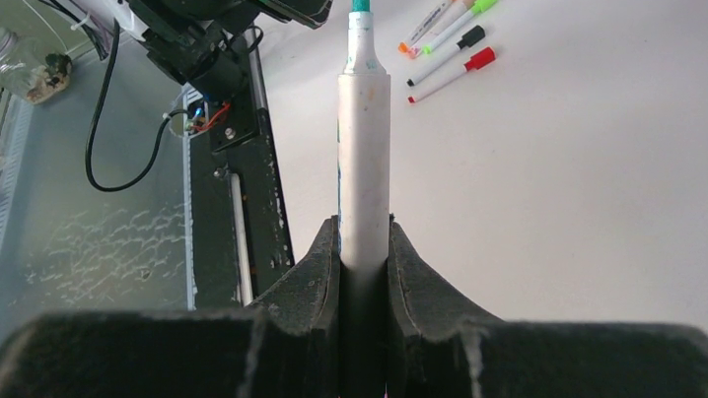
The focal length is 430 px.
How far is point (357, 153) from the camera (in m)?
0.092
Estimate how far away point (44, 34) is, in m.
0.768
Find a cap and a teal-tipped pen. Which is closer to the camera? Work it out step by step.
Cap: at (481, 59), depth: about 46.3 cm
Teal-tipped pen: at (359, 0), depth: about 9.1 cm
Depths: 9.1 < 46.3
Closer to the camera: teal-tipped pen
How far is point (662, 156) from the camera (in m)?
0.361
